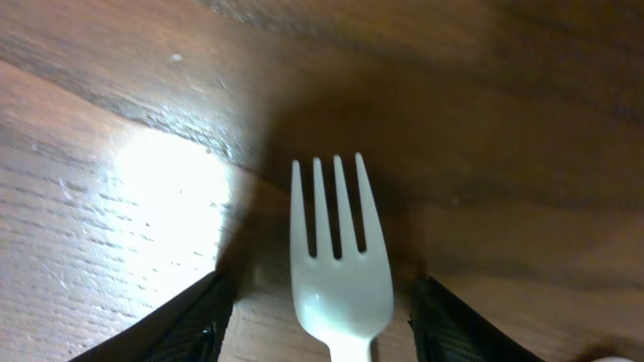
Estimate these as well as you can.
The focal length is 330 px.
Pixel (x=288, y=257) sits 3.7 inches from the camera.
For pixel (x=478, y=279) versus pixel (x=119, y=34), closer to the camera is pixel (x=119, y=34).
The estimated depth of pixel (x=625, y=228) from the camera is 3.5 inches.
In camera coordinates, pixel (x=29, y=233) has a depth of 3.6 inches.
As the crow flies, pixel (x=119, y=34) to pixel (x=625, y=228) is 5.4 inches.
